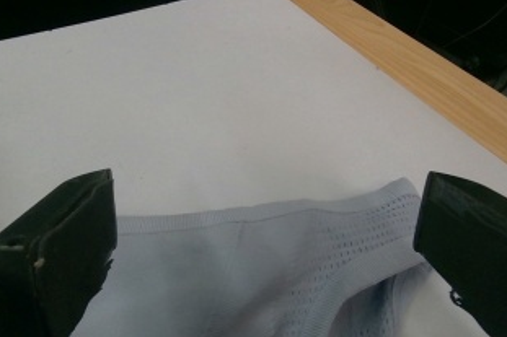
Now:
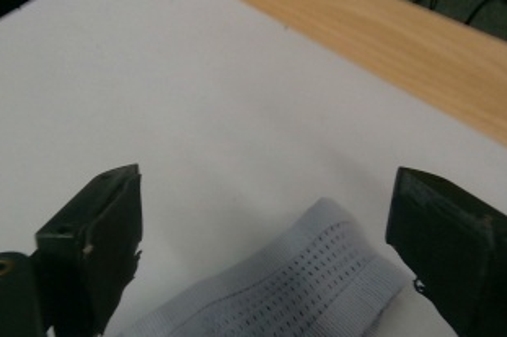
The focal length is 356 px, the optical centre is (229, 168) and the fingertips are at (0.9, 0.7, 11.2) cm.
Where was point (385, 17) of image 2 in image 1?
[456, 84]
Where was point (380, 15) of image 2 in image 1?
[452, 82]
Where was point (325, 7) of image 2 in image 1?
[407, 65]
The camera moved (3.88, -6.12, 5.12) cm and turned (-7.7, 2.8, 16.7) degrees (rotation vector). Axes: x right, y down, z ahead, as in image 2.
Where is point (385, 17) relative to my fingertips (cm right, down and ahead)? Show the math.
Same point in image 1: (456, 84)
Lens distortion: small
Corrected for the turn = (456, 84) rotated by (7.7, -2.8, -16.7) degrees = (403, -27)
Shift in y = -27 - 17 = -44 px
Pixels from centre = -27 - 168 = -195 px
Depth = (focal length × move down - pixels from centre × move ahead) / shift = (356 × (-6.12) - (-195) × 5.12) / (-44) = (-2178.72 - (-998.4)) / (-44) = -1180.32 / (-44) = 26.8 cm
Right of the camera ≈ 11.9 cm
Down from the camera ≈ -11.6 cm
Offset = (right, down, depth) - fingertips = (11.9, -11.6, 26.8) - (0.9, 0.7, 11.2) = (11.0, -12.3, 15.6) cm
Between the fingers? no
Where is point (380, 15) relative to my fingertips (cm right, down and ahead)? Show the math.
Same point in image 1: (452, 82)
Lens distortion: small
Corrected for the turn = (452, 82) rotated by (7.7, -2.8, -16.7) degrees = (398, -28)
Shift in y = -28 - 15 = -43 px
Pixels from centre = -28 - 168 = -196 px
Depth = (focal length × move down - pixels from centre × move ahead) / shift = (356 × (-6.12) - (-196) × 5.12) / (-43) = (-2178.72 - (-1003.52)) / (-43) = -1175.2 / (-43) = 27.3 cm
Right of the camera ≈ 11.8 cm
Down from the camera ≈ -12.0 cm
Offset = (right, down, depth) - fingertips = (11.8, -12.0, 27.3) - (0.9, 0.7, 11.2) = (10.9, -12.7, 16.1) cm
Between the fingers? no
